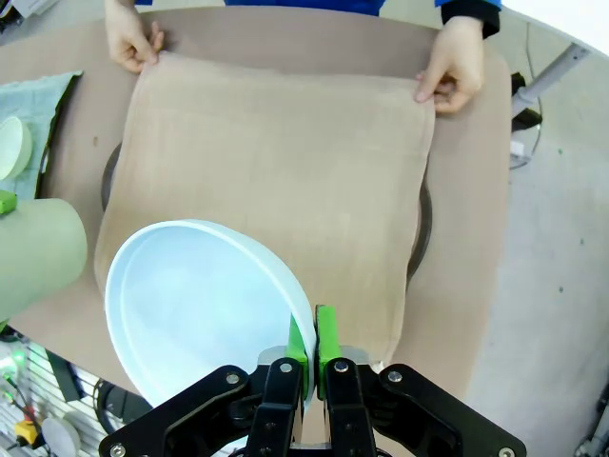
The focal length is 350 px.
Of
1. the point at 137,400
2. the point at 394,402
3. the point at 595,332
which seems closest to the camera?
the point at 394,402

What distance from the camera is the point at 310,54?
16.46 inches

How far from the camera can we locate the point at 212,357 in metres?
0.17

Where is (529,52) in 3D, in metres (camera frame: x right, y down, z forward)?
(1.050, -0.870, 1.244)

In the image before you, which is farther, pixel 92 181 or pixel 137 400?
pixel 137 400

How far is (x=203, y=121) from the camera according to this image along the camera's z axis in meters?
0.42

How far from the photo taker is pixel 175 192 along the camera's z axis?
0.42m

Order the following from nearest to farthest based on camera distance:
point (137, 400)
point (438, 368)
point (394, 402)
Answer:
point (394, 402), point (438, 368), point (137, 400)

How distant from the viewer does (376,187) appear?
39.9 cm

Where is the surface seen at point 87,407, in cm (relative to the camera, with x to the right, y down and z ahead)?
(-49.4, 38.1, 58.9)

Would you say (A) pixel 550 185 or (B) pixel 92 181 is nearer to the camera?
(B) pixel 92 181

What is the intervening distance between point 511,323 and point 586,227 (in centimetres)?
57.3

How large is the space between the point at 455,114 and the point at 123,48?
468mm

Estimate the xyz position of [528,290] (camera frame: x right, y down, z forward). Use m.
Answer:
(0.914, 0.230, 1.228)

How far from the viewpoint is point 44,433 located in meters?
0.55

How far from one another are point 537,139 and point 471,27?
4.064ft

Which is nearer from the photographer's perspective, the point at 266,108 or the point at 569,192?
the point at 266,108

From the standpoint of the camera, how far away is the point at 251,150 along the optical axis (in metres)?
0.42

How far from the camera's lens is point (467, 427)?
0.256ft

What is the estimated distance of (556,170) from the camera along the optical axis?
1.23 meters

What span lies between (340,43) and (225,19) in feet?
0.58

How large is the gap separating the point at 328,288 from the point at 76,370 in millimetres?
617

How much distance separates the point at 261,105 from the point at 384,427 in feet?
1.30
